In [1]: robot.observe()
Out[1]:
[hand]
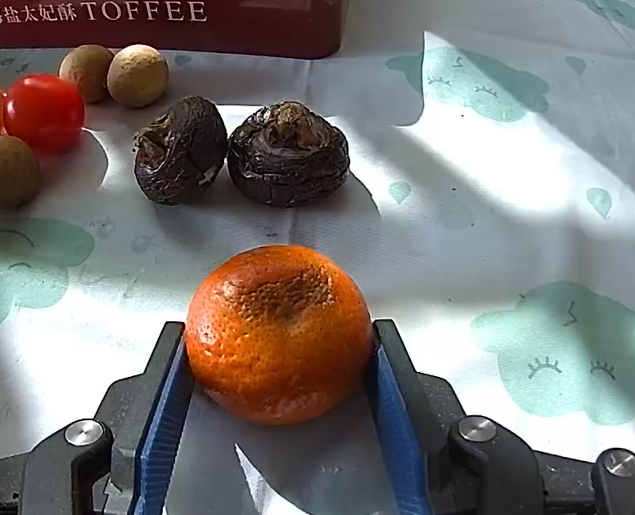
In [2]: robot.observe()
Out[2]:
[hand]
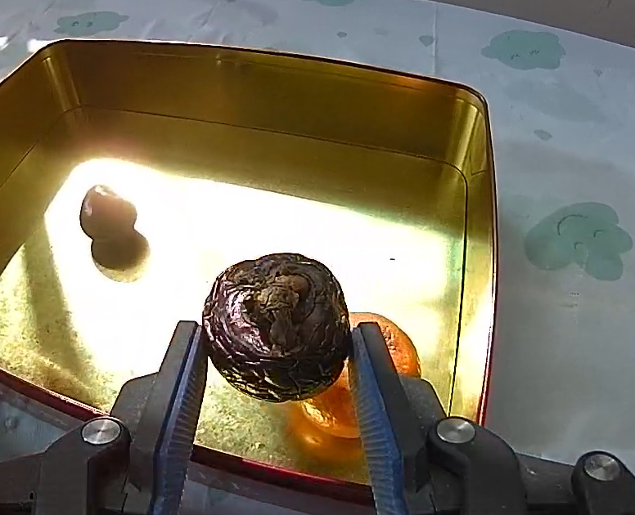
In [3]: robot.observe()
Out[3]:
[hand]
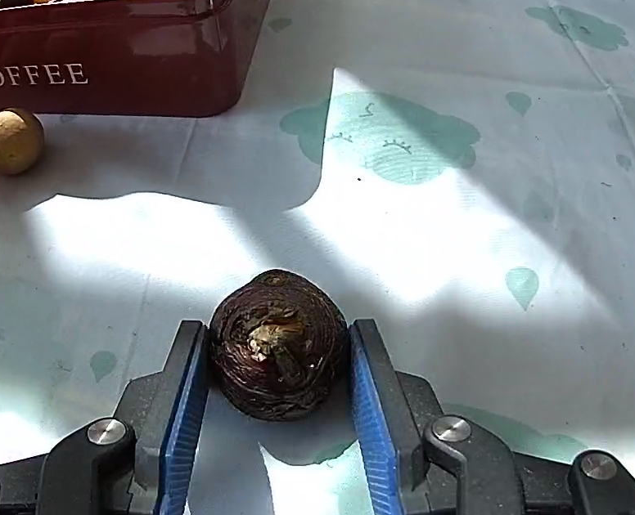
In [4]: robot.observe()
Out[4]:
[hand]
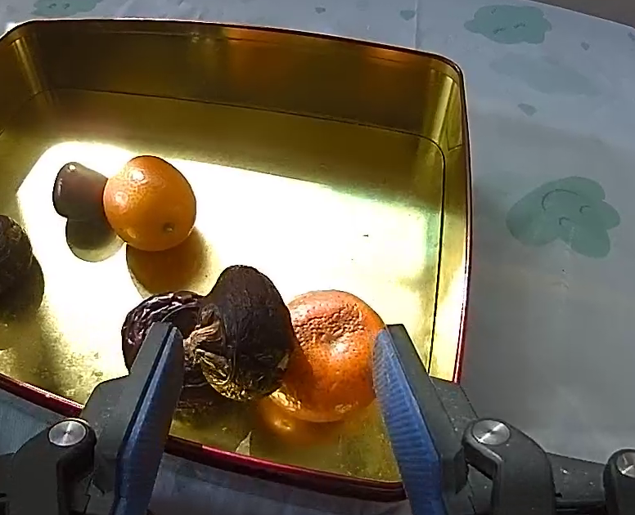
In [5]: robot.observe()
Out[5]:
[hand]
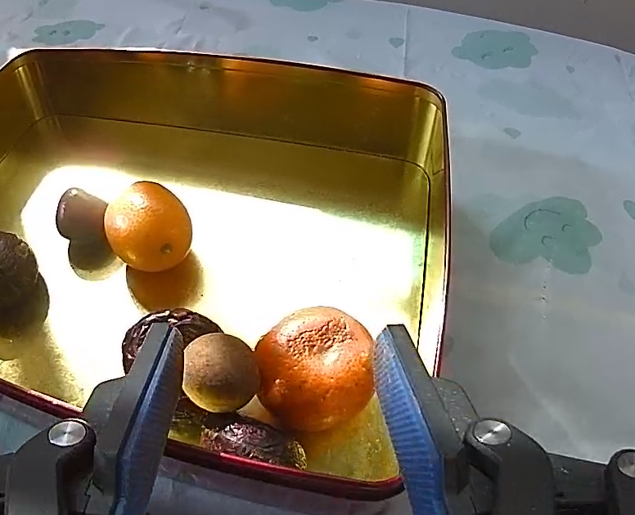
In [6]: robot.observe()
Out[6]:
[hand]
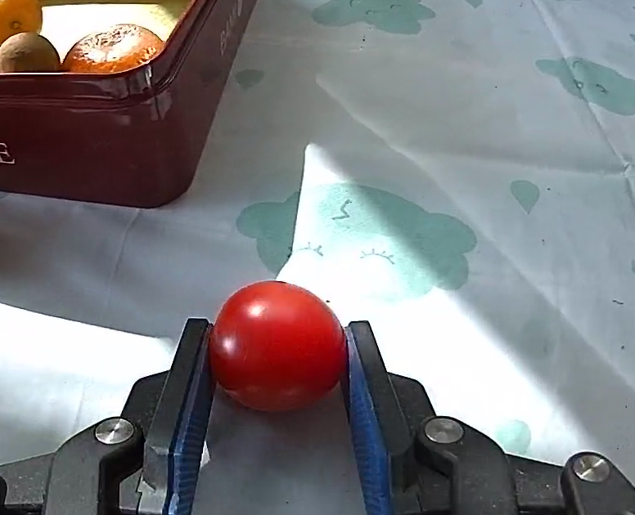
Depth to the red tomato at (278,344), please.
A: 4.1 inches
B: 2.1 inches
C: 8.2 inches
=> A
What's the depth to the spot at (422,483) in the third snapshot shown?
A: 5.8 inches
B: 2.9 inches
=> B
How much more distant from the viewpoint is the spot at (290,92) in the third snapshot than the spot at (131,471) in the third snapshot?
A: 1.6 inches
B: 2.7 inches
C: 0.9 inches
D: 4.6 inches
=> D
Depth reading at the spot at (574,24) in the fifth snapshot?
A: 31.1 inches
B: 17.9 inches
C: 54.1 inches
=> B
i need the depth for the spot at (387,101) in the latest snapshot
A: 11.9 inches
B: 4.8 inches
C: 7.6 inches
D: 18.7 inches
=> C
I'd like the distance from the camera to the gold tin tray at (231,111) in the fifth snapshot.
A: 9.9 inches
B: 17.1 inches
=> A
